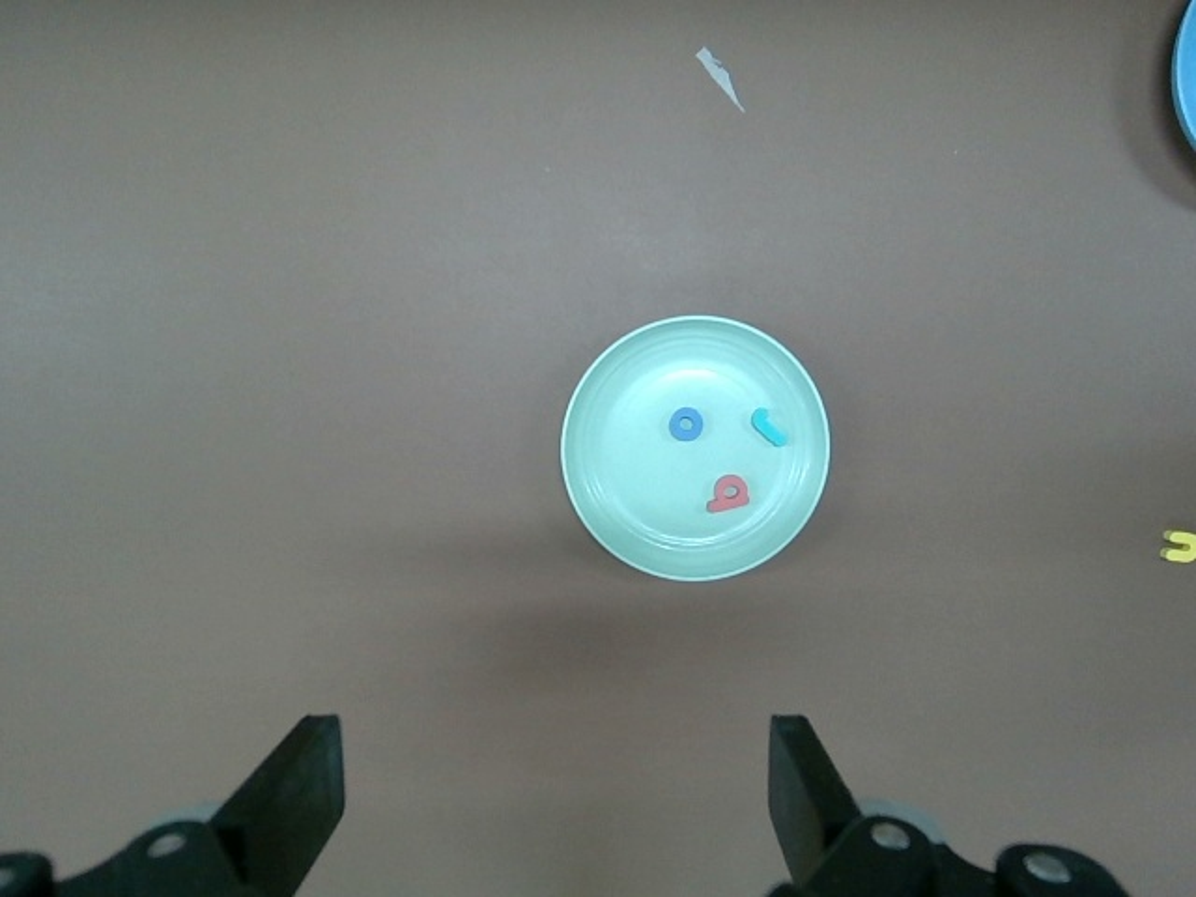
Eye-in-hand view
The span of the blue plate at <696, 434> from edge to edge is 19.7 cm.
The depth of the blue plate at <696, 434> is 55.0 cm.
